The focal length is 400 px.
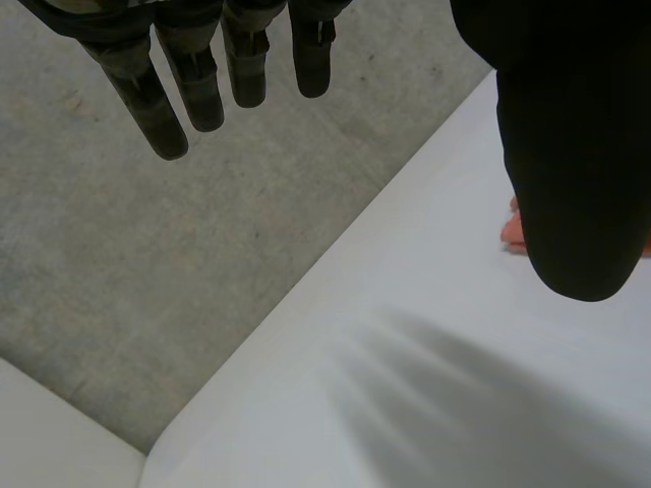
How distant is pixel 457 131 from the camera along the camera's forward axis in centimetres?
62.8

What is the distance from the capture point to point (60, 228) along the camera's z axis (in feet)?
1.817

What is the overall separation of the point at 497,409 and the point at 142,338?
52.1 centimetres

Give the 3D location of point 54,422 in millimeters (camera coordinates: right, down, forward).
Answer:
(-351, 226, 510)

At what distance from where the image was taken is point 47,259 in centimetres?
55.3

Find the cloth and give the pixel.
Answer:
(514, 229)

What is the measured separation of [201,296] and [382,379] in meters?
0.370

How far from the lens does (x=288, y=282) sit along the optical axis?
64.9 centimetres

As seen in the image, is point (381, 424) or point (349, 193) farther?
point (349, 193)

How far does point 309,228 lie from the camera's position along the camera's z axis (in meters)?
0.653

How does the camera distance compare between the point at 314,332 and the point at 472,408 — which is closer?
the point at 472,408

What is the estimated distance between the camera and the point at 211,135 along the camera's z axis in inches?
23.63

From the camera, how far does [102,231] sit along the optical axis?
1.867 feet

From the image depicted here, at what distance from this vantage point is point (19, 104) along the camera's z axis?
529 mm

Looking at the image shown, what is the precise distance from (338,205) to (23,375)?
51.6cm

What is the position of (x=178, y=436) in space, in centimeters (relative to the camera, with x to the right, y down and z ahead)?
(-20.2, 25.9, 54.2)

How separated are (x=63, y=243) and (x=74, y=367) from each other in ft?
0.592
